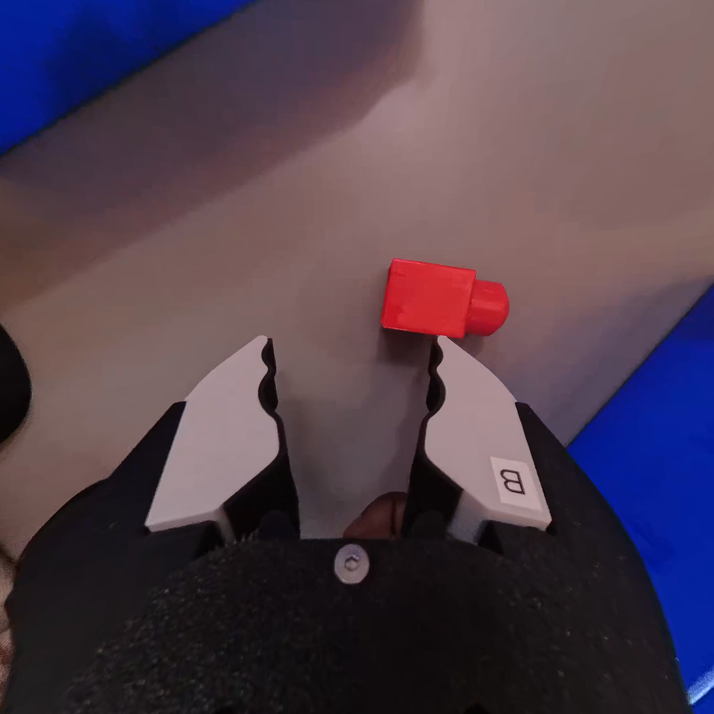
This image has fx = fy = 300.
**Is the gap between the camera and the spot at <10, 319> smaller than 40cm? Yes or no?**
Yes.

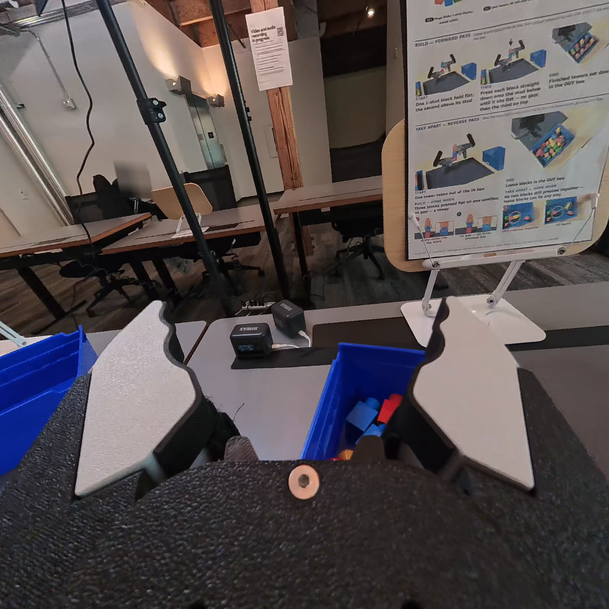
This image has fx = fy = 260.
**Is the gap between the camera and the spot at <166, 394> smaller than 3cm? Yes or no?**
No.

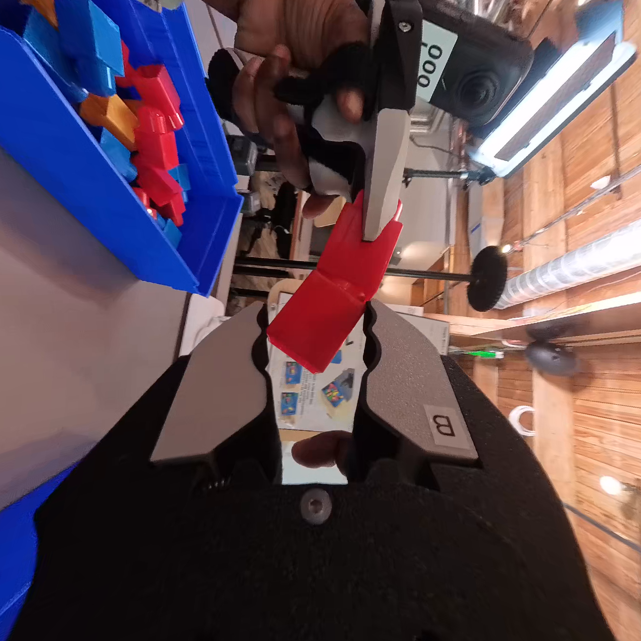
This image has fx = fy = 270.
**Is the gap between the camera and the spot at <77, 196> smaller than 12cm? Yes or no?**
No.

